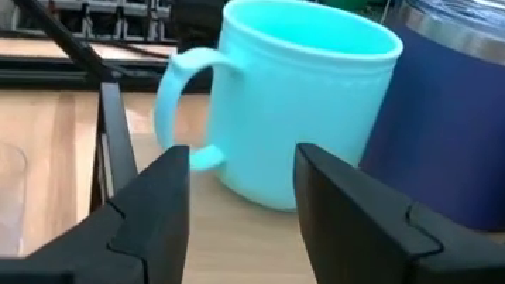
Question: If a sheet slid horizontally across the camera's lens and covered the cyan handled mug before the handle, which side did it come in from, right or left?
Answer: right

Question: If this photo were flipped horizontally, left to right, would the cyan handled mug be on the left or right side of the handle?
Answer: left

